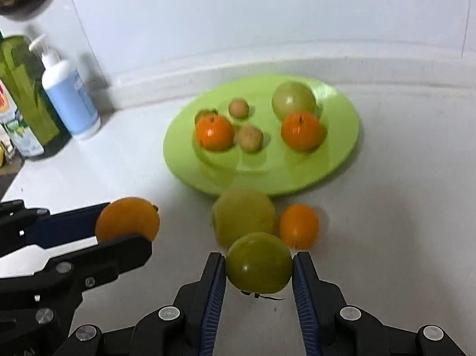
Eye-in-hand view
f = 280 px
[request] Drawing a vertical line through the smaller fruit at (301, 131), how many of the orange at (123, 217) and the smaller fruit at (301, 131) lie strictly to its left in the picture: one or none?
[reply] one
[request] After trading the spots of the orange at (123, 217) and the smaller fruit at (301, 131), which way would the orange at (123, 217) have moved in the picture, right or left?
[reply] right
